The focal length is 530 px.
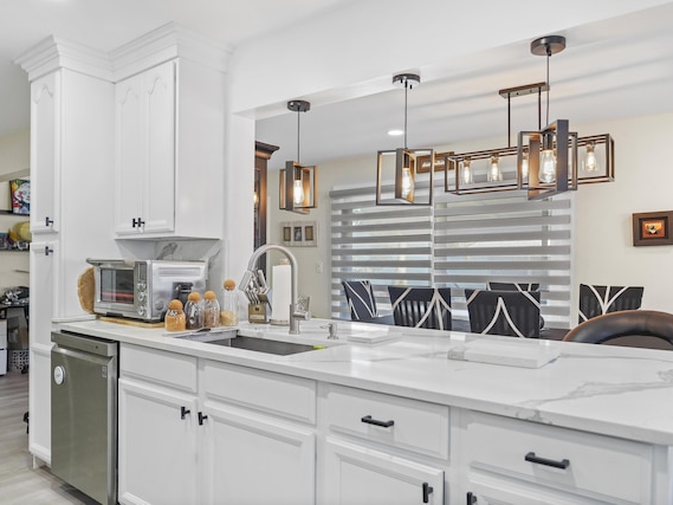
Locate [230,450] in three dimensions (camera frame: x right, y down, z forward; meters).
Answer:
(-0.39, 0.73, 1.94)

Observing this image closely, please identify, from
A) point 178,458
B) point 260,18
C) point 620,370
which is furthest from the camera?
point 260,18

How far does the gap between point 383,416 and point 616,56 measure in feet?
8.89

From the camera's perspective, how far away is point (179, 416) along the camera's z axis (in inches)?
84.2

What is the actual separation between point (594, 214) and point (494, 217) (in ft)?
2.93

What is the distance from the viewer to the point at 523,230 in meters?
5.05

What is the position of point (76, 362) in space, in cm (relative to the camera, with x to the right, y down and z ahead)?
(-130, 55, 261)

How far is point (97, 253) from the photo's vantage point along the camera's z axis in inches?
121

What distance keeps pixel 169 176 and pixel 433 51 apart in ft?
4.90

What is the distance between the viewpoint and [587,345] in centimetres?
210

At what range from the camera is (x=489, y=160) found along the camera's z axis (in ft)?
16.4

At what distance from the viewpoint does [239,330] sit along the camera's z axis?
259 centimetres

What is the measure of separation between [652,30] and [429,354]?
2132mm

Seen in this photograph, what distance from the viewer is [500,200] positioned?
17.1 feet

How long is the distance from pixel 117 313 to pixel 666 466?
100 inches

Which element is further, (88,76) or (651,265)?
(651,265)

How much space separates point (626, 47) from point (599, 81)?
22.1 inches

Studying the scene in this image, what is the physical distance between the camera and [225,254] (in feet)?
9.82

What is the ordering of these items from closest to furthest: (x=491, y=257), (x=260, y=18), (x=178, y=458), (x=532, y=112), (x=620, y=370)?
1. (x=620, y=370)
2. (x=178, y=458)
3. (x=260, y=18)
4. (x=532, y=112)
5. (x=491, y=257)

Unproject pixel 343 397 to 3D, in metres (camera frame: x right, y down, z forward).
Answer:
(0.02, 0.44, 1.60)

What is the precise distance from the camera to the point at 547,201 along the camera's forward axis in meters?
4.84

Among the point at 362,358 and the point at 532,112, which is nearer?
the point at 362,358

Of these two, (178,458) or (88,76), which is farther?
(88,76)
